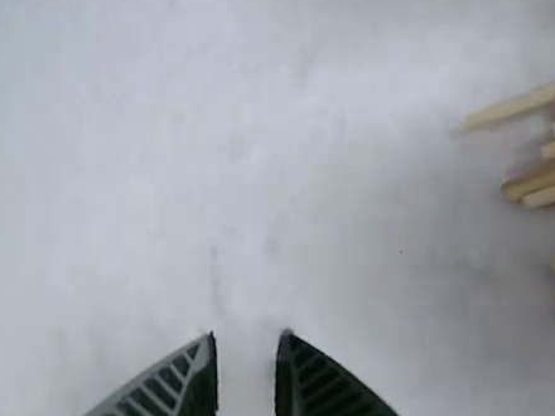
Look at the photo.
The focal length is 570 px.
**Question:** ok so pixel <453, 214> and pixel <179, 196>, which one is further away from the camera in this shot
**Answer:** Between pixel <453, 214> and pixel <179, 196>, the greater distance from the camera belongs to pixel <179, 196>.

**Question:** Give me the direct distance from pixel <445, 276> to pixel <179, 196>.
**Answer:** Measured point to point, pixel <445, 276> and pixel <179, 196> are 0.096 metres apart.

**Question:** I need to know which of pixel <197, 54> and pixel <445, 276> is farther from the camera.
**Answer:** For pixel <197, 54> versus pixel <445, 276>, the deeper object is pixel <197, 54>.

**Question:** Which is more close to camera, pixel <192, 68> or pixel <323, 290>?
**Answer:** Of the two, pixel <192, 68> and pixel <323, 290>, the one nearest the camera is pixel <323, 290>.

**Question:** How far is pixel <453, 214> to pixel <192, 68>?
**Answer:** Taking depth into account, pixel <453, 214> and pixel <192, 68> are 0.121 metres apart.

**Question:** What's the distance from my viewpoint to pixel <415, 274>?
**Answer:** Measured from the camera, pixel <415, 274> is 0.157 metres away.

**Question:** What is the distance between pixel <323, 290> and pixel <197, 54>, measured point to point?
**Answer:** The straight-line distance between pixel <323, 290> and pixel <197, 54> is 0.116 metres.

